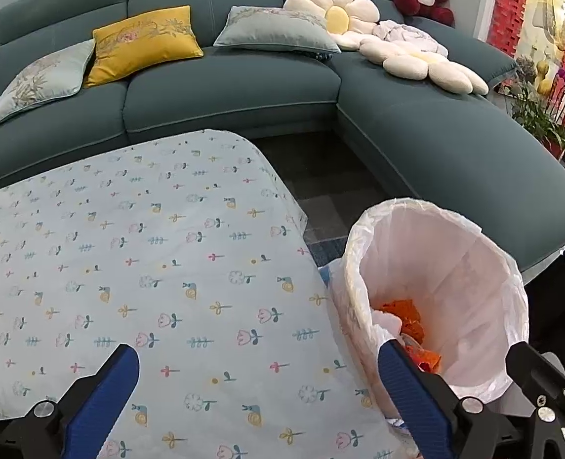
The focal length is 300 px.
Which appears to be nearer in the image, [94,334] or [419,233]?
[94,334]

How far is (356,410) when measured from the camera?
0.736ft

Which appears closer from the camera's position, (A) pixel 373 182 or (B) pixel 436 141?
(B) pixel 436 141

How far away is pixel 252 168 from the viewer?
443 mm

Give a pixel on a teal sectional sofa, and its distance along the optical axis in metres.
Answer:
(234, 88), 0.851 metres

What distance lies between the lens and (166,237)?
342 mm

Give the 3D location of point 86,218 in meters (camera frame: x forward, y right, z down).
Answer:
(0.359, -0.269, -0.020)

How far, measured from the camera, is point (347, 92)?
917 mm

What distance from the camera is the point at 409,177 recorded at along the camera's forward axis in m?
0.689

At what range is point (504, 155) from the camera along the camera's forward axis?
645 millimetres

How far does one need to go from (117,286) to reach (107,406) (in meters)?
0.250

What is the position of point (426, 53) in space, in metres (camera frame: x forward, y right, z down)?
(1.062, 0.644, -0.781)

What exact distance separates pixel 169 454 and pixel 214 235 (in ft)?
0.790

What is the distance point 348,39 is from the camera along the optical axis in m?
1.158

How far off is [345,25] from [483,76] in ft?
2.300

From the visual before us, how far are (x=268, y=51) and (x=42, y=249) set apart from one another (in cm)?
98.2

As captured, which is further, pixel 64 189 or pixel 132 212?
pixel 64 189

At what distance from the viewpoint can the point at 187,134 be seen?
0.508 meters
